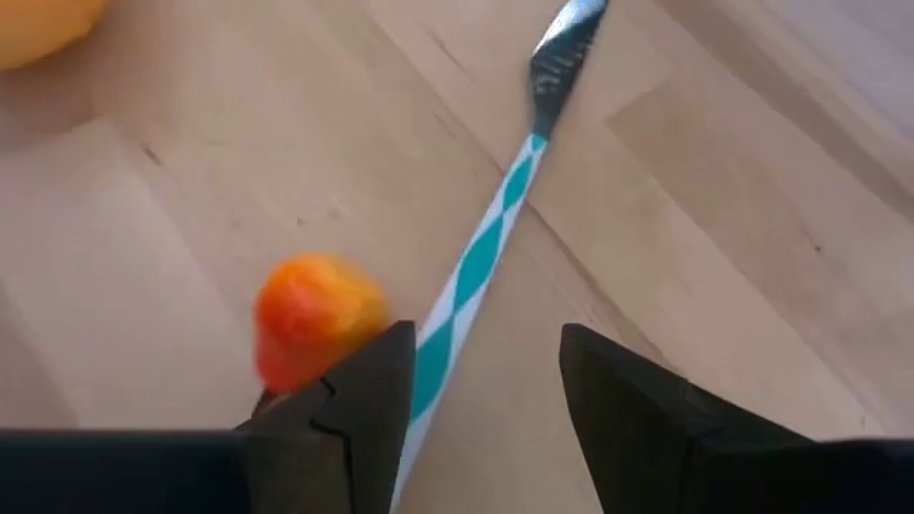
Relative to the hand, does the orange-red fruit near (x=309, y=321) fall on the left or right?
Should be left.

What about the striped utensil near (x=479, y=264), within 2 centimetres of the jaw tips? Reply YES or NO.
NO

